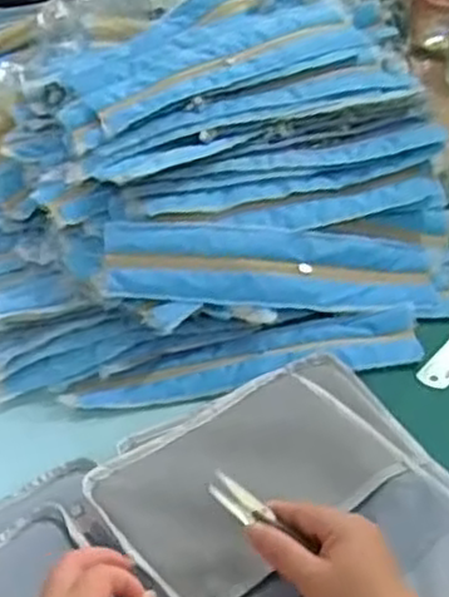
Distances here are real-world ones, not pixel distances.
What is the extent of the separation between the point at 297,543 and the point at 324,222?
0.39 metres

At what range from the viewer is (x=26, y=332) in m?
0.77

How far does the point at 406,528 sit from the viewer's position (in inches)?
23.28

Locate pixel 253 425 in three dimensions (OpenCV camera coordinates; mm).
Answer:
(24, 102, 656)

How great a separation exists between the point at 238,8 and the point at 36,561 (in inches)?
26.47

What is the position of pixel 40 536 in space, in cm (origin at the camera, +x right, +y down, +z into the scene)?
(-13.3, 17.1, 58.1)

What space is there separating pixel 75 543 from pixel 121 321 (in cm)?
24.7

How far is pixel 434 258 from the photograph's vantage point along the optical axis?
85.0 centimetres

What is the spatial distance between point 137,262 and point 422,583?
37.9 cm

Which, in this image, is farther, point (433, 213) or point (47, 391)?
point (433, 213)

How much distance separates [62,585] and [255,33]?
2.157 ft

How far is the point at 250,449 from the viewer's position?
2.114ft

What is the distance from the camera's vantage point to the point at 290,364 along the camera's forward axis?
0.73 metres

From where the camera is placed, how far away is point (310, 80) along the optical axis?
0.89m

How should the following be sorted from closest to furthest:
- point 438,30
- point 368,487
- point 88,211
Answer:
point 368,487, point 88,211, point 438,30

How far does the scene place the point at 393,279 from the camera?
2.656 feet

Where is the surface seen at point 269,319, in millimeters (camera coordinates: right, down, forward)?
(41, 20, 771)

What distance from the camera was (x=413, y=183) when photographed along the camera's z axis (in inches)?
33.94

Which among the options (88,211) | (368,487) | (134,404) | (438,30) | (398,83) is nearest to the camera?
(368,487)

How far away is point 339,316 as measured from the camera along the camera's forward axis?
2.592 feet

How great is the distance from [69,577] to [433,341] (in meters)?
0.42

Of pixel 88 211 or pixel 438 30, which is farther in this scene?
pixel 438 30
